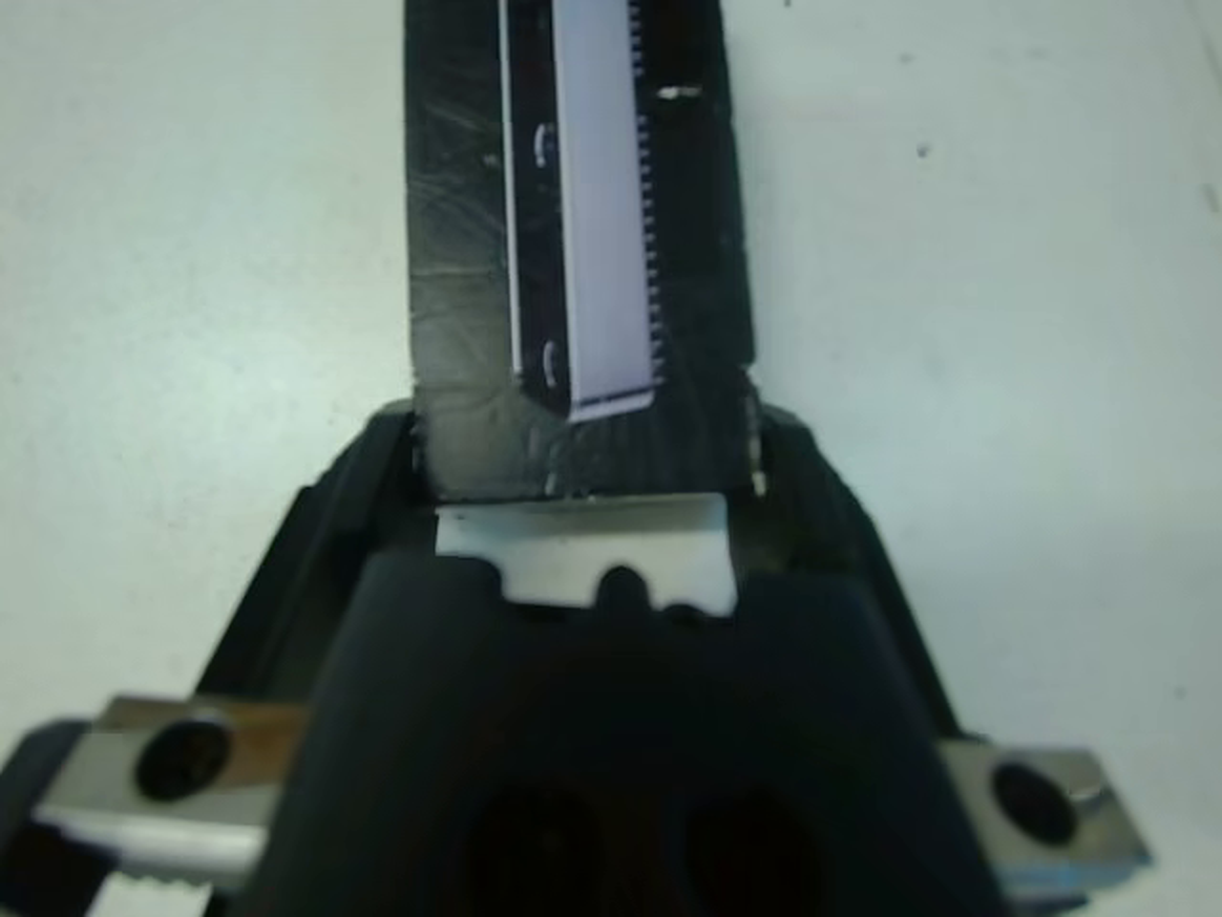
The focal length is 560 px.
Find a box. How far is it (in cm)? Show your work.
Position in the image: (583, 348)
Edges: (409, 253), (743, 236)
Size in the image = √((743 - 409)² + (253 - 236)²) = 334 px
Real size ≈ 5.5 cm
Distance = focal length · real size / size in the image = 560 · 5.5 / 334 = 9.2 cm
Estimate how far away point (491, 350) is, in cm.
9.2
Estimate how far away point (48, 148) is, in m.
0.106
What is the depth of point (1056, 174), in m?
0.127
